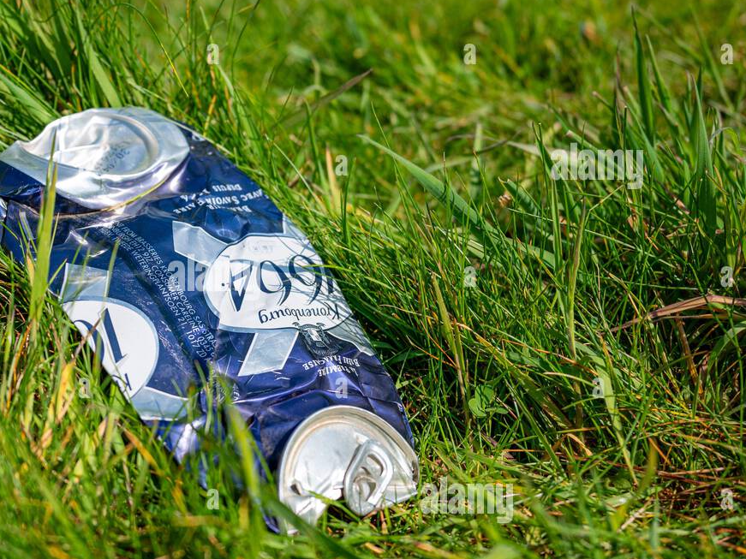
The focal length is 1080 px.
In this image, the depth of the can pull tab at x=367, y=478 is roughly 0.31 m.
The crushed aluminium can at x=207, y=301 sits 0.33 m from the camera.
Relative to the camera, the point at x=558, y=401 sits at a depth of 0.33 m.
